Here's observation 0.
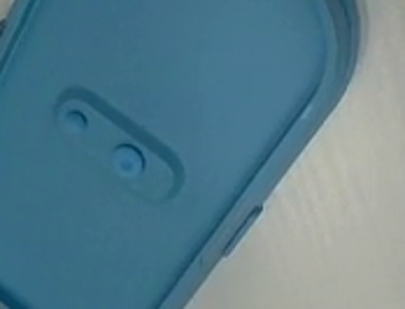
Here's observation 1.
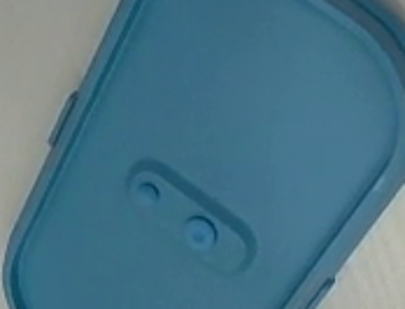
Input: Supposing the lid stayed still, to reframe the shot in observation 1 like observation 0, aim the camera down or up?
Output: down
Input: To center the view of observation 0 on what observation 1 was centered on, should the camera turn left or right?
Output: left
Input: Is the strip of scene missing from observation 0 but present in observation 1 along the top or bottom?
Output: top
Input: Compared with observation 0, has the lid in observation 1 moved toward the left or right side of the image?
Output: right
